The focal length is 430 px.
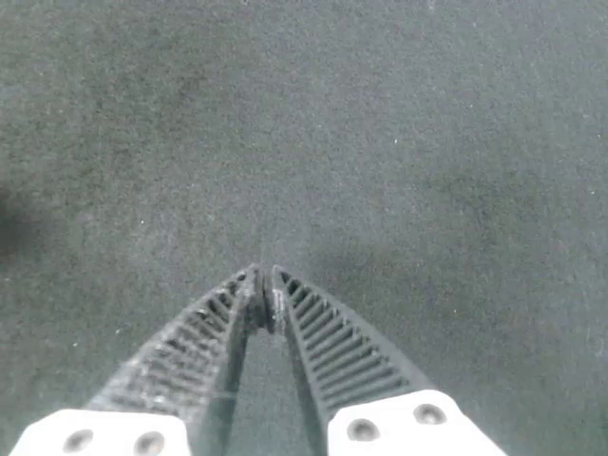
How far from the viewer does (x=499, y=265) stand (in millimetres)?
188

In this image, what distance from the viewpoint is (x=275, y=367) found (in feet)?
0.538

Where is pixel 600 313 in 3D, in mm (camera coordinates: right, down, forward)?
(131, 40, 187)

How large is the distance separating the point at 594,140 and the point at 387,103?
106 mm

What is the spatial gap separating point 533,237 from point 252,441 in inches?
5.76

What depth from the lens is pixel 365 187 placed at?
0.629ft

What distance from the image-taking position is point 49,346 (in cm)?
15.8

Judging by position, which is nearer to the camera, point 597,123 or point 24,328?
point 24,328

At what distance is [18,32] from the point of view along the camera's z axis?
195 mm

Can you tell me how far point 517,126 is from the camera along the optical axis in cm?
21.2

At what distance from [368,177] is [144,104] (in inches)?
4.09

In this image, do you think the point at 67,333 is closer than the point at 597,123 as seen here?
Yes

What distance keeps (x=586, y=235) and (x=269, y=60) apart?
16.8 cm

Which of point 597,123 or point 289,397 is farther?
point 597,123

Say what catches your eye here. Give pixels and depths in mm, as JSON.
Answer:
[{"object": "table", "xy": [427, 143], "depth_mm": 203}]

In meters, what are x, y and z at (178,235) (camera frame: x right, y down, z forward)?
(-0.049, 0.006, 0.175)

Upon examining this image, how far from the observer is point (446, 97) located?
0.212m

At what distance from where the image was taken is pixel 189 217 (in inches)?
7.01
